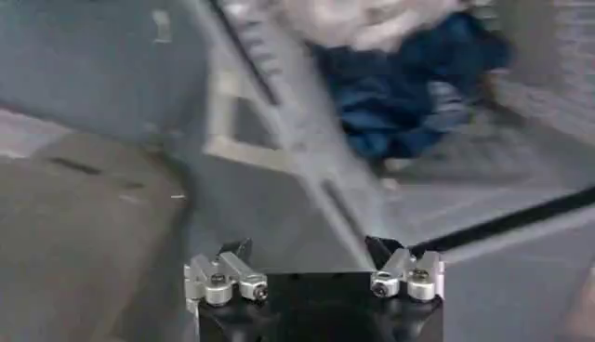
Report the depth value at the spot at pixel (469, 251). Tell me briefly.
40.8 cm, roughly.
